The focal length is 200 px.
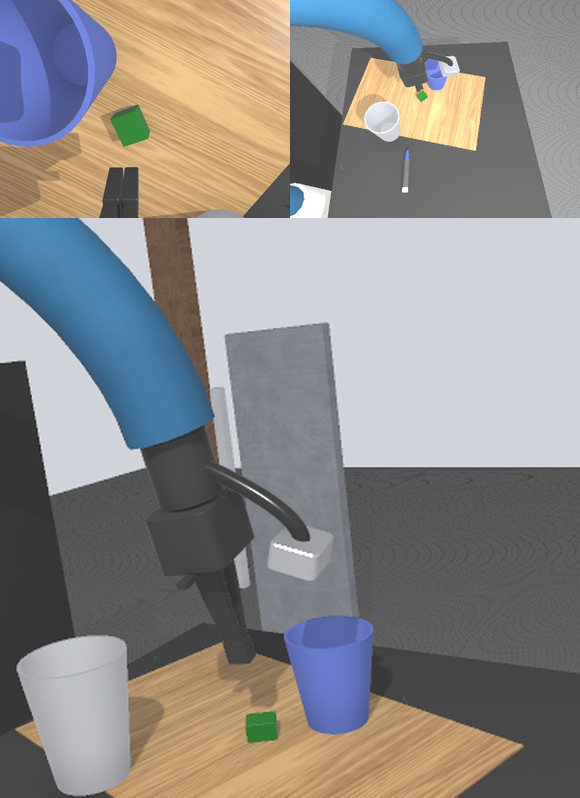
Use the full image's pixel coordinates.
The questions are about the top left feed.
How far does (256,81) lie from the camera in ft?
0.523

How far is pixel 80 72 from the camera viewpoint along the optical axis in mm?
169

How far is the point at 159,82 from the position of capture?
0.168 meters

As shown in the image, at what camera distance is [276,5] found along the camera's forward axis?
14.3cm

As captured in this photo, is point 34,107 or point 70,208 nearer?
point 34,107

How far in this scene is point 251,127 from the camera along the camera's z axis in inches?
6.73

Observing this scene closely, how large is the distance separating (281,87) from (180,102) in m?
0.079

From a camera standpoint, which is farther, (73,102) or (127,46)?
(127,46)

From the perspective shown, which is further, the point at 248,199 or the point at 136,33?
the point at 248,199

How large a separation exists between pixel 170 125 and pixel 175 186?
0.063m

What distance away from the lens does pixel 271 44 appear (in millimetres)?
150

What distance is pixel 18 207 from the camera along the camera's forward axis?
23.0 centimetres

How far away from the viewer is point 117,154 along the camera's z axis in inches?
7.63

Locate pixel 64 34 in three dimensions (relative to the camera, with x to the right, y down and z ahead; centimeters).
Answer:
(-6.4, -5.9, 16.2)

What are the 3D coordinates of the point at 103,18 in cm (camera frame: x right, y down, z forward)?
(-3.2, -7.1, 15.8)

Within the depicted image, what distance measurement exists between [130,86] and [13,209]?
202 millimetres

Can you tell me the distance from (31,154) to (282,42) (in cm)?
24.3
